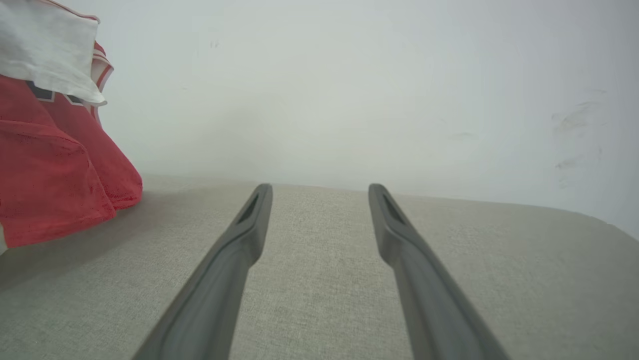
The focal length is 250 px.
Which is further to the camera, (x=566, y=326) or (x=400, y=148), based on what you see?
(x=400, y=148)

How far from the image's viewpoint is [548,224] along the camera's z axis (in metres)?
0.329

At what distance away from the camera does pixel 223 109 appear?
1.919ft

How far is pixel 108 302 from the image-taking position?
223 millimetres

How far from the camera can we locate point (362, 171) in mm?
573

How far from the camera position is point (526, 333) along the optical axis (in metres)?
0.191

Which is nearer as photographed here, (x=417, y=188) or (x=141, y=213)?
(x=141, y=213)

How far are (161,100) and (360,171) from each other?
533 mm

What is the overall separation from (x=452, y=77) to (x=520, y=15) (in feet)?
0.457

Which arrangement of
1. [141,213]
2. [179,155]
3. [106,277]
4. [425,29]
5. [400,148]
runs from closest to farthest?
[106,277], [141,213], [425,29], [400,148], [179,155]

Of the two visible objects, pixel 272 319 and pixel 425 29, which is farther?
pixel 425 29

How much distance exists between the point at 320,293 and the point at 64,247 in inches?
13.05

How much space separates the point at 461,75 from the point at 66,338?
644 mm

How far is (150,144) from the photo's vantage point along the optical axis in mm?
675

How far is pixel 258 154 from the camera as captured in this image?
0.612 m

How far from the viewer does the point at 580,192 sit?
0.487m

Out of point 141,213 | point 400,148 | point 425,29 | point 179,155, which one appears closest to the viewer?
point 141,213

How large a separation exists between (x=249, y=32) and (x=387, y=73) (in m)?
0.297

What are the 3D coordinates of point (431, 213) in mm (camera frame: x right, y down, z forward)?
(163, 53, 354)

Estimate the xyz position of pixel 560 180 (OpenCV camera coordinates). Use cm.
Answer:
(50.1, 0.7, 48.7)

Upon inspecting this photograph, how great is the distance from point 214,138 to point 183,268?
0.431 metres

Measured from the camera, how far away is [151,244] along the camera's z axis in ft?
0.966

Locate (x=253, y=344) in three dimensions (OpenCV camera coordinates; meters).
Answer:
(-0.052, 0.133, 0.190)
